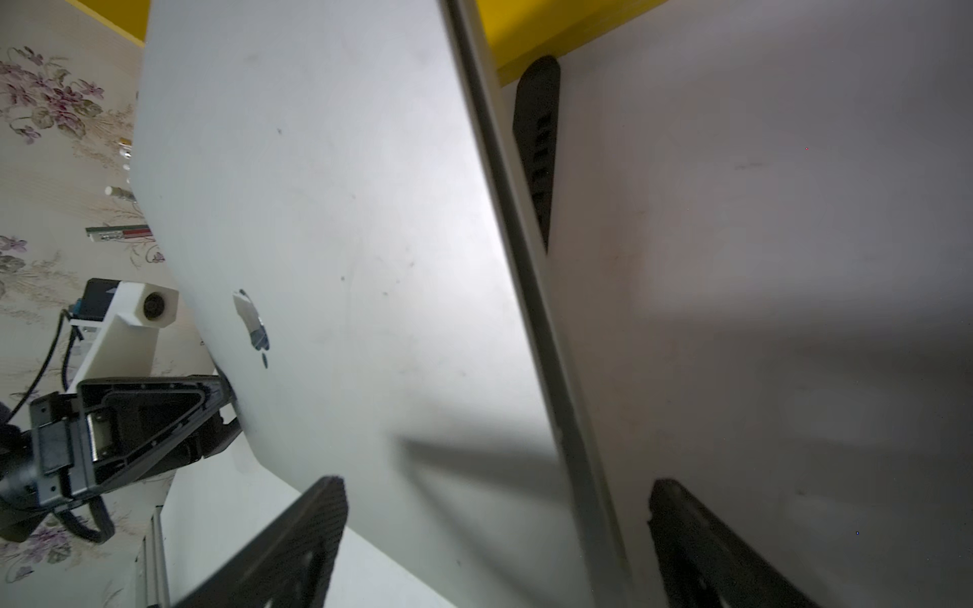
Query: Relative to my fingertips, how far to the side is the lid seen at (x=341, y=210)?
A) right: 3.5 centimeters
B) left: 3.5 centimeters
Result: B
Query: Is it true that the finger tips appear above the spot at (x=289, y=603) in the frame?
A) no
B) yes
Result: B
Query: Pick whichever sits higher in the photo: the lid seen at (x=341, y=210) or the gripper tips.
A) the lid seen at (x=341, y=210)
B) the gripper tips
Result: A
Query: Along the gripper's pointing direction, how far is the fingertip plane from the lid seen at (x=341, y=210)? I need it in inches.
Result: 0.6 inches
